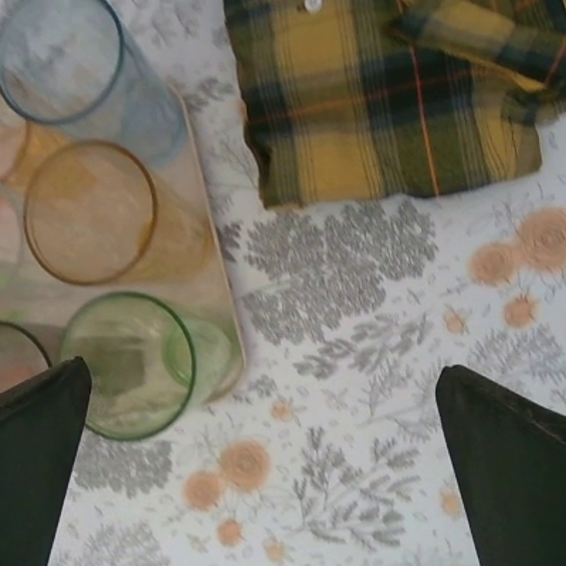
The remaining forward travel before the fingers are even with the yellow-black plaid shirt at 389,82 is 11.3 in.
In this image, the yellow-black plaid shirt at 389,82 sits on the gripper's right.
